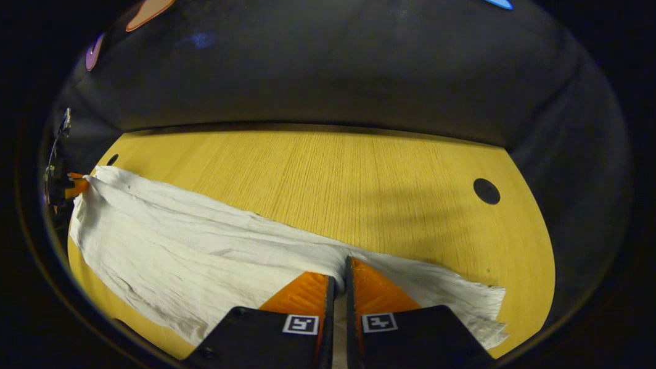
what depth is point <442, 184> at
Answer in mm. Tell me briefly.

It's 248 mm away.

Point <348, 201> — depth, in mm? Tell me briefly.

I'd estimate 231 mm.

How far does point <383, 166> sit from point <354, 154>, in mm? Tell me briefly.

Roughly 49 mm in a straight line.

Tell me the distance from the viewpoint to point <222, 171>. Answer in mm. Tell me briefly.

Its depth is about 259 mm.

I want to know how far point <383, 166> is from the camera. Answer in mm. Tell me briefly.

269 mm or so.

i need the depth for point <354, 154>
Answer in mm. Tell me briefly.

I'd say 285 mm.

